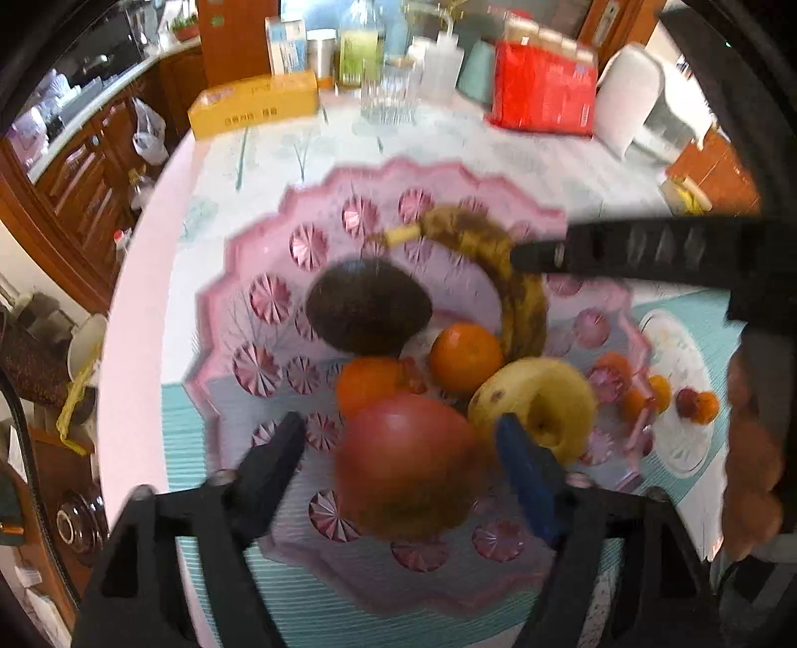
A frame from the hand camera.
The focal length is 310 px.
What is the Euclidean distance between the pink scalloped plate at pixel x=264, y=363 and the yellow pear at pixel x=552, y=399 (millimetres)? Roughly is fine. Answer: 150 millimetres
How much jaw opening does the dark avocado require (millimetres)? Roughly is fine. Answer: 61 millimetres
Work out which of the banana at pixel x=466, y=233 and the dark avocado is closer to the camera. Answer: the dark avocado
